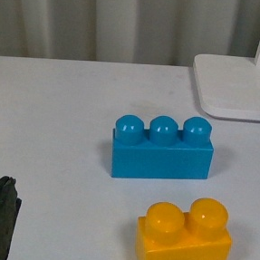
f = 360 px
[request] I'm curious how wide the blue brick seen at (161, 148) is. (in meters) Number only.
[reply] 0.062
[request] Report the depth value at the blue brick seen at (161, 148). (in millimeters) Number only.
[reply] 338
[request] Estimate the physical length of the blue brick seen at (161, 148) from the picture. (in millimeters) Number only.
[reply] 95
